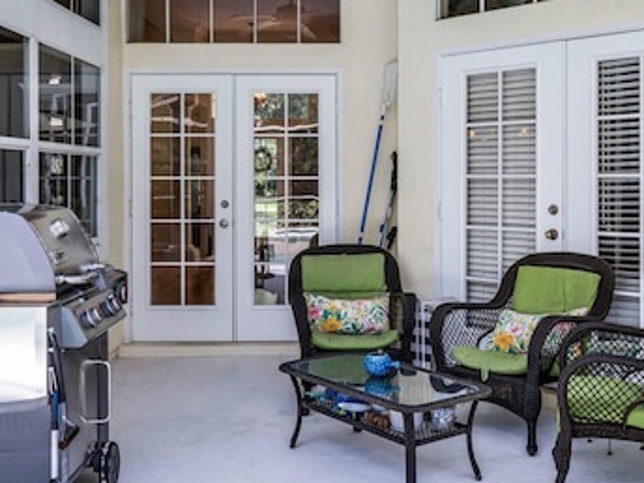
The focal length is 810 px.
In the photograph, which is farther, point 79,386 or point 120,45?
point 120,45

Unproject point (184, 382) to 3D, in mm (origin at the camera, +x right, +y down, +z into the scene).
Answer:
(-897, 921, 5516)

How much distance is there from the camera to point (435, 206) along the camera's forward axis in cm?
552

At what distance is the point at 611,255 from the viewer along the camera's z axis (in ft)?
15.2

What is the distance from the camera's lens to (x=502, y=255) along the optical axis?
518cm

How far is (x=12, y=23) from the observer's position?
171 inches

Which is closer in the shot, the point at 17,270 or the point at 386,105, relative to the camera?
the point at 17,270

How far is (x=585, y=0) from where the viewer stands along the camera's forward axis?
4.60 metres

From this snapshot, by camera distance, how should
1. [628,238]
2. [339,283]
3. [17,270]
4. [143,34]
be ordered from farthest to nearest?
[143,34] → [339,283] → [628,238] → [17,270]

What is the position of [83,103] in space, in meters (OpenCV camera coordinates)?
(-1.64, -0.95, 5.67)

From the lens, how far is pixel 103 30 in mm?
5995

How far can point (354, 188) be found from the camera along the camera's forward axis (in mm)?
6362

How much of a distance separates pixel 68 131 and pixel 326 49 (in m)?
2.09

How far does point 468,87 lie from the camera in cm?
529

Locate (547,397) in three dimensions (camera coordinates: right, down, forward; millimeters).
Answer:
(1341, 923, 4831)

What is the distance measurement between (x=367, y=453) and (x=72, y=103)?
3.05 meters

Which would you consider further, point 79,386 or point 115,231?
point 115,231

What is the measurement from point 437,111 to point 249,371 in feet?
7.28

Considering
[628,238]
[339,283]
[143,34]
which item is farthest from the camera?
[143,34]

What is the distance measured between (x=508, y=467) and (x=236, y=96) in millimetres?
3762

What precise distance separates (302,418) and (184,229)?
2.67 m

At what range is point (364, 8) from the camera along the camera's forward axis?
6.26m

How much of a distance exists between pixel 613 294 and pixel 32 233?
2.97 m
